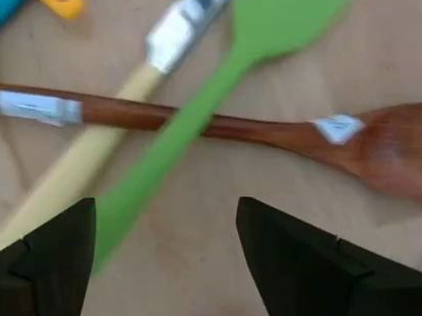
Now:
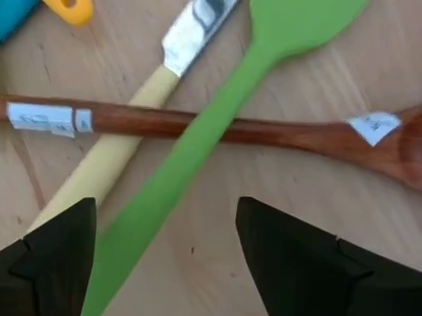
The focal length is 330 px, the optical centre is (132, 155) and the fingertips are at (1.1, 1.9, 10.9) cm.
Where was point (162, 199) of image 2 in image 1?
[143, 187]
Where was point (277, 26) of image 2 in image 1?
[257, 30]
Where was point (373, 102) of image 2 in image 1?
[338, 105]
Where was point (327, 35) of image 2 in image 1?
[303, 39]
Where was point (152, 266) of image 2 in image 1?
[130, 250]
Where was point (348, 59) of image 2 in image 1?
[317, 65]
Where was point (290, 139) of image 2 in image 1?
[261, 136]
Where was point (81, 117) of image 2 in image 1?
[71, 108]
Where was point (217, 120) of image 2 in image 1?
[196, 115]
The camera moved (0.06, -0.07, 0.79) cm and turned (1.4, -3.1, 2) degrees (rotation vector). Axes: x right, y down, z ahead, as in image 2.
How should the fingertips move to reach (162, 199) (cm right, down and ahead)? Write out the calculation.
Same point in image 1: (143, 187)
Lens distortion: small
Without the rotation = (143, 187) rotated by (-1.4, 3.1, -2) degrees = (162, 195)
Parallax in y = 195 - 199 = -4 px, too small to triangulate
Depth: about 11.8 cm
Right of the camera = (x - centre x) * depth / focal length = (162 - 132) * 11.8 / 330 = 1.1 cm
Down from the camera = (y - centre y) * depth / focal length = (199 - 155) * 11.8 / 330 = 1.6 cm
From the fingertips = (right, down, depth) - fingertips = (1.1, 1.6, 11.8) - (1.1, 1.9, 10.9) = (0.0, -0.3, 0.9) cm
Between the fingers? maybe
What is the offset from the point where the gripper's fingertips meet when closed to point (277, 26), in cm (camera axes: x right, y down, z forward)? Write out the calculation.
Same point in image 1: (257, 30)
Lens distortion: small
Without the rotation = (257, 30) rotated by (-1.4, 3.1, -2) degrees = (272, 32)
Parallax in y = 32 - 26 = 6 px, too small to triangulate
Depth: about 12.5 cm
Right of the camera = (x - centre x) * depth / focal length = (277 - 132) * 12.5 / 330 = 5.5 cm
Down from the camera = (y - centre y) * depth / focal length = (26 - 155) * 12.5 / 330 = -4.9 cm
From the fingertips = (right, down, depth) - fingertips = (5.5, -4.9, 12.5) - (1.1, 1.9, 10.9) = (4.4, -6.8, 1.6) cm
Between the fingers? no
